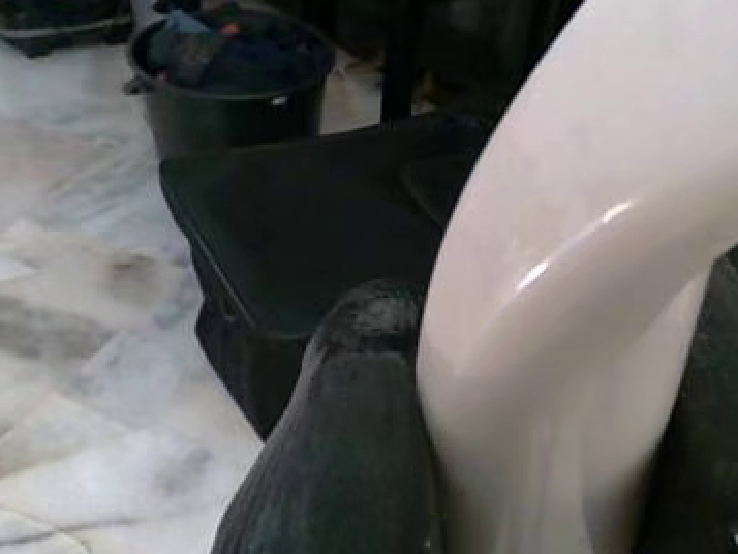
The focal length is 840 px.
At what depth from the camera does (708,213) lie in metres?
0.070

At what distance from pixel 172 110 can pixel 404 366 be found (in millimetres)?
1094

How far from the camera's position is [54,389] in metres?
1.019

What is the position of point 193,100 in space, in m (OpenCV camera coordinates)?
(-0.221, -0.223, 1.079)

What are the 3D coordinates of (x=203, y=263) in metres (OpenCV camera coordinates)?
(-0.172, -0.014, 0.885)

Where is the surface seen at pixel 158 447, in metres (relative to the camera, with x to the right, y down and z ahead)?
(-0.241, 0.195, 0.958)

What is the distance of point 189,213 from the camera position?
898 mm

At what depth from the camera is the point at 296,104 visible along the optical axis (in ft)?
3.613

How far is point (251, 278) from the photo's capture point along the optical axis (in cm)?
82.4

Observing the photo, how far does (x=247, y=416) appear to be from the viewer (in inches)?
38.90

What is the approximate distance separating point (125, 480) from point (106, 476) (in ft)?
0.072

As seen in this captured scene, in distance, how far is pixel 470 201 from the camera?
0.214ft

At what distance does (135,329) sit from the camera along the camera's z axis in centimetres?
110.2

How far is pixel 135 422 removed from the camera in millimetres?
986

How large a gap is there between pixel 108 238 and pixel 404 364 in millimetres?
1238

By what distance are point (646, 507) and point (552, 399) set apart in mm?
19
